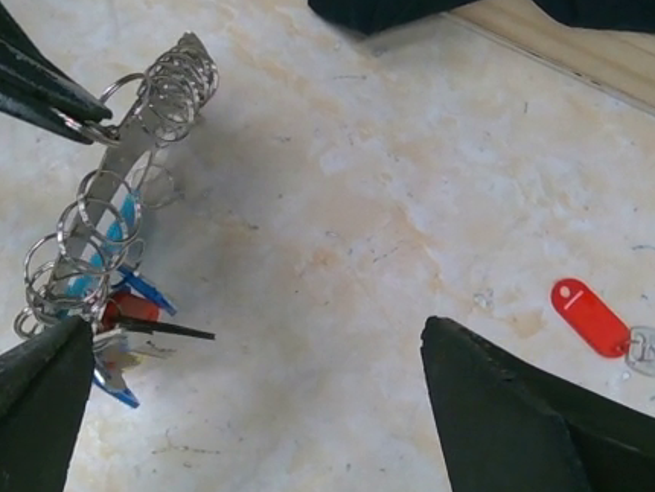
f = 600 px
From where this photo was taken, how far away is the point at (331, 415)? Roughly is fine.
Answer:
30cm
From where this photo was taken, how far away is the point at (436, 306)? Roughly is fine.
Answer:
32cm
From where this photo was taken, how far away is the point at (349, 469)? Roughly is fine.
Answer:
29cm
From where this photo was taken, how far away is the point at (293, 410)? Roughly is fine.
Answer:
30cm
From where this photo was taken, how far away is the point at (140, 233)? Roughly is fine.
Answer:
31cm
From where this photo was taken, how far away is the point at (249, 271)? Roughly is fine.
Answer:
31cm
Find the distance between the point at (536, 425) and the point at (140, 233). Roughly is fine.
Answer:
25cm
